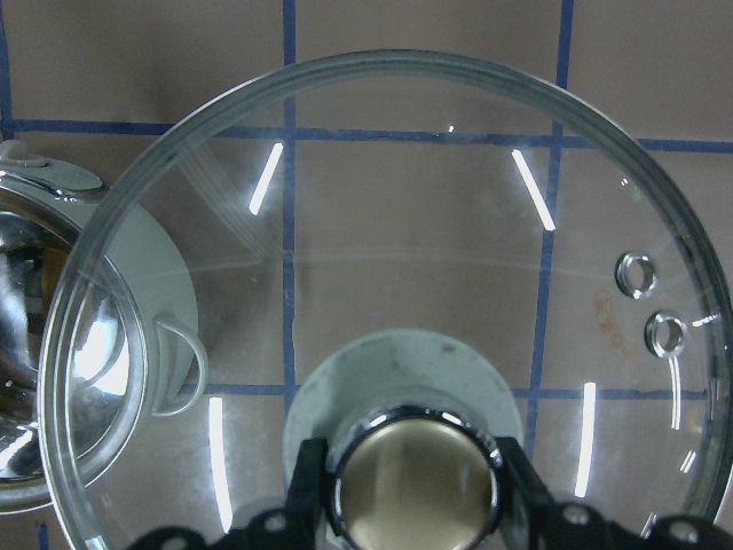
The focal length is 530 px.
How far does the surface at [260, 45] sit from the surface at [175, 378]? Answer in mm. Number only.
281
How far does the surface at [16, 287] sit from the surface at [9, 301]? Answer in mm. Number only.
14
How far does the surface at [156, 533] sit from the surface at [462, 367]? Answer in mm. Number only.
84
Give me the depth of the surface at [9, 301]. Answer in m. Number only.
0.427
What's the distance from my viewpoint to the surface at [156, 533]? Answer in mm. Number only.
103
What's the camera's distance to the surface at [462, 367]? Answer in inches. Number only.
5.8
